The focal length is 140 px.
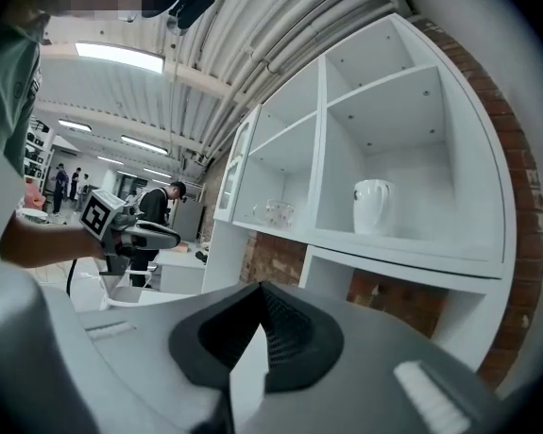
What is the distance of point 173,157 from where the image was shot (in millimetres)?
3694

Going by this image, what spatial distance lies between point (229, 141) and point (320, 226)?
245.2 cm

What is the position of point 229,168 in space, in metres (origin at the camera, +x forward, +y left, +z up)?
(0.775, 0.238, 0.281)

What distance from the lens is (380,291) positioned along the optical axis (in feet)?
1.23

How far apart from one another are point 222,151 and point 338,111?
2.96 m

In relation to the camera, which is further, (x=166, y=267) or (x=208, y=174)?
(x=208, y=174)

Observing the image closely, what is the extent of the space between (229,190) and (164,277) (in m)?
1.16

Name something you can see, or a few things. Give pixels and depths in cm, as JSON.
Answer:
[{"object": "cup", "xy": [374, 207], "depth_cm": 20.5}]

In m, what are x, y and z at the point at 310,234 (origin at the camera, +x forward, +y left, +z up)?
(0.265, -0.073, -0.033)

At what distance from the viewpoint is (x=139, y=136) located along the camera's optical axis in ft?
8.58

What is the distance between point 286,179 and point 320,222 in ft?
1.75

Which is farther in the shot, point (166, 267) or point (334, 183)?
point (166, 267)

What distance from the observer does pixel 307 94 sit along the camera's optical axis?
0.52 m

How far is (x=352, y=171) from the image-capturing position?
340 mm

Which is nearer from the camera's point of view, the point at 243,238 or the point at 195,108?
the point at 243,238

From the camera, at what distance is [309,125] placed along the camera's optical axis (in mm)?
361

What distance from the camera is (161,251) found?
4.509 ft

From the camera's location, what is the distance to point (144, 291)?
23.55 inches
